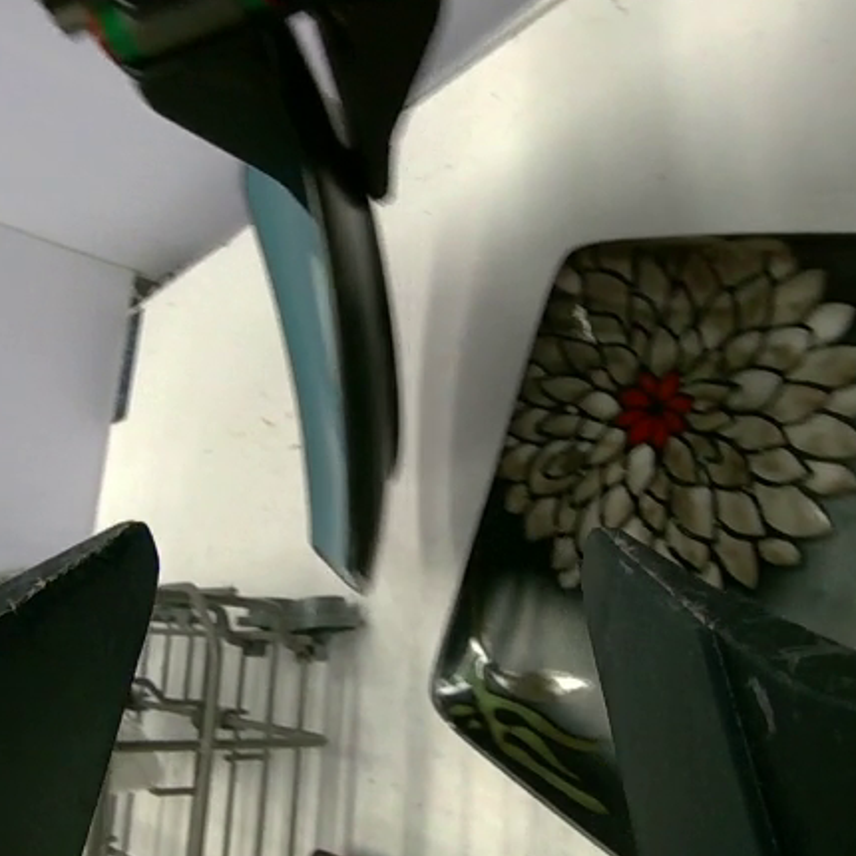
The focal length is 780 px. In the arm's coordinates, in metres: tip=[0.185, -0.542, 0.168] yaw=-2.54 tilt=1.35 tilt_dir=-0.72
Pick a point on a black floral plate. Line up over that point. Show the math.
Black floral plate: pixel (803, 417)
Spot straight below the gripper: (741, 622)
Gap right in the picture ≈ 0.033 m
Gap up in the picture ≈ 0.056 m
Picture right, in the arm's axes = (cos(yaw), sin(yaw)) = (cos(-2.54), sin(-2.54)) = (-0.824, -0.566)
Picture up, in the arm's axes = (-sin(yaw), cos(yaw)) = (0.566, -0.824)
Move = gap right · picture right + gap up · picture up = 0.033 · (-0.824, -0.566) + 0.056 · (0.566, -0.824) = (0.005, -0.065) m
New position = tip + move = (0.185, -0.542) + (0.005, -0.065) = (0.190, -0.607) m
Distance to move = √(0.005² + (-0.065)²) = 0.065 m
Lined up already (within 0.02 m)? 0.065 ≥ 0.02, so no
